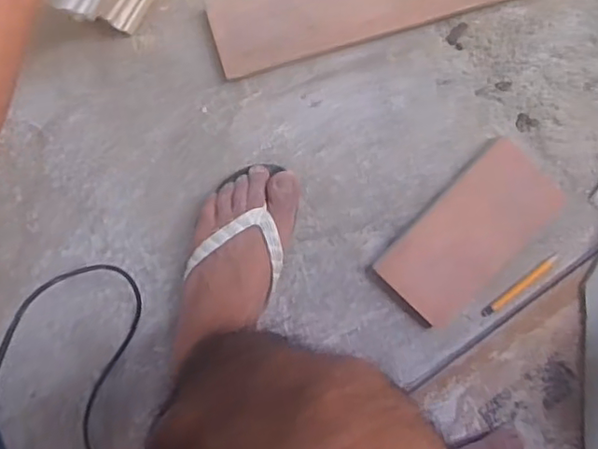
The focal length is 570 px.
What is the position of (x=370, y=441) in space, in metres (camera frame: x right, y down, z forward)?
(0.028, 0.078, 0.221)

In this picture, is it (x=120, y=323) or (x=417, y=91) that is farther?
(x=120, y=323)

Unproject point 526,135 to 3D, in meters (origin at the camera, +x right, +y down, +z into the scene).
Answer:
(0.256, -0.099, 0.608)

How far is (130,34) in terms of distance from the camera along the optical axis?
2.092ft

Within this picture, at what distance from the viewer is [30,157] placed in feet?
2.230

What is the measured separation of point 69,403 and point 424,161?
47.2 centimetres

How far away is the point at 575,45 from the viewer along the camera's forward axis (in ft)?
1.933

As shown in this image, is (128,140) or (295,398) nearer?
(295,398)

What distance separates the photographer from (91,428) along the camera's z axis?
69.1cm

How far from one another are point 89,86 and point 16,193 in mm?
143

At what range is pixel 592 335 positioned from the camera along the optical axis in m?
0.609

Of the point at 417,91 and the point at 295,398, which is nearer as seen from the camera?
the point at 295,398

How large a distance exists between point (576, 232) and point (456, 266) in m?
0.141

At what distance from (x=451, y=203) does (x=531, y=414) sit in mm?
248

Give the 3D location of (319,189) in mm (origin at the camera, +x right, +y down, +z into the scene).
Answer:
(25, -41, 634)

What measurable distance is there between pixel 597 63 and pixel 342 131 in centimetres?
29.8

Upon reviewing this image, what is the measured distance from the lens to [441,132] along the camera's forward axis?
0.609 m

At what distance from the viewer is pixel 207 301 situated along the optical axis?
58.3 centimetres

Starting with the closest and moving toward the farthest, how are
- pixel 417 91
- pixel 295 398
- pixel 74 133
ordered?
pixel 295 398 < pixel 417 91 < pixel 74 133

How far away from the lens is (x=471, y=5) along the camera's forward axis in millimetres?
570

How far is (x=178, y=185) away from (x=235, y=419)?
1.372ft

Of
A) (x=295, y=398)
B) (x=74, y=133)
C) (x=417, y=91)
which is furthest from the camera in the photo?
(x=74, y=133)

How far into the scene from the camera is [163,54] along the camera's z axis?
64.5cm
